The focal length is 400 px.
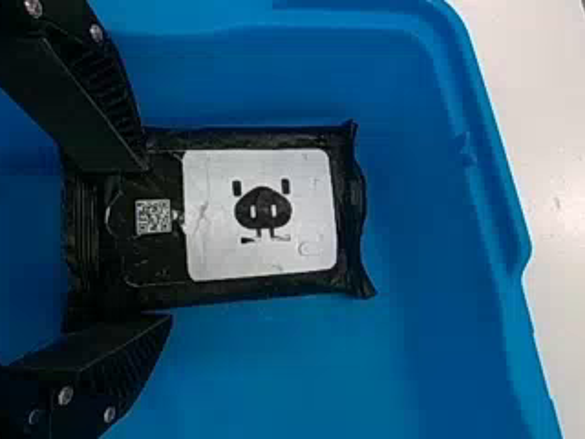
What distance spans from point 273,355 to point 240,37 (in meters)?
0.146

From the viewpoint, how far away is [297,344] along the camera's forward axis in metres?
0.202

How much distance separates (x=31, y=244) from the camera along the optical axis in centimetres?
18.6

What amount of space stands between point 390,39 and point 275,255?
11.2 centimetres

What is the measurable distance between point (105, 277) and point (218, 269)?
50 millimetres

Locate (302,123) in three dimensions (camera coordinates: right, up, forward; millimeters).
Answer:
(6, 51, 209)

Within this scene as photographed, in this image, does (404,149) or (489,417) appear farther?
(404,149)

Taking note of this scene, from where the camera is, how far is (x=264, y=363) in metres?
0.197

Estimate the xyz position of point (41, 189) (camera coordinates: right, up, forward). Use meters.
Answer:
(-0.118, 0.014, 0.191)

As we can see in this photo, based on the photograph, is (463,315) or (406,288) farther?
(406,288)

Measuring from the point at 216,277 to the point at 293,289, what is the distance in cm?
3.9

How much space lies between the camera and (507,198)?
0.154 m

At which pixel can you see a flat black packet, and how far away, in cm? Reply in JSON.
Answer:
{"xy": [260, 220], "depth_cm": 19.9}

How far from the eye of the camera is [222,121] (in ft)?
0.643

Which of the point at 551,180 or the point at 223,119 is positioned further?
the point at 551,180

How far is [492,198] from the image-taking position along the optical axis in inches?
6.23

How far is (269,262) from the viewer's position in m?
0.198

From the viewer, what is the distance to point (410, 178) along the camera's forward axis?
0.194 m
